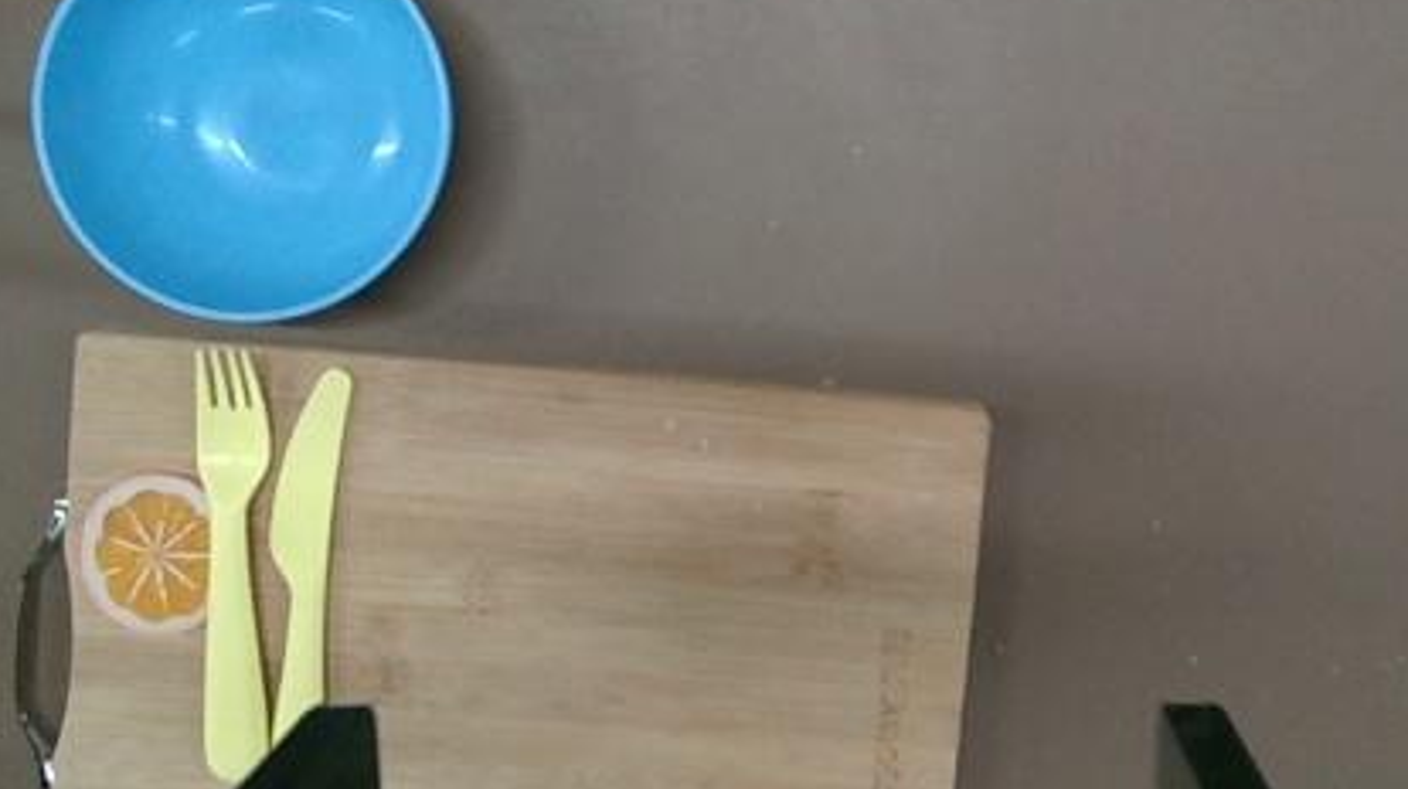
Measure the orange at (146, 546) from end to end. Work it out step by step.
Actual size ≈ 5.7 cm
Edges: (146, 474), (146, 630)
Size in the image = 630 - 474 = 156 px
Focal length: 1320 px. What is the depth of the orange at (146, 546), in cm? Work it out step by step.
Depth = focal length * actual size / size in the image = 1320 * 5.7 / 156 = 48.2 cm
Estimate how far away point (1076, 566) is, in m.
0.499
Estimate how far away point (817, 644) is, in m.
0.483
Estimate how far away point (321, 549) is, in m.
0.472
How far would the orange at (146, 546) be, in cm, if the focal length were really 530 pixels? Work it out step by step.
Depth = focal length * actual size / size in the image = 530 * 5.7 / 156 = 19.4 cm
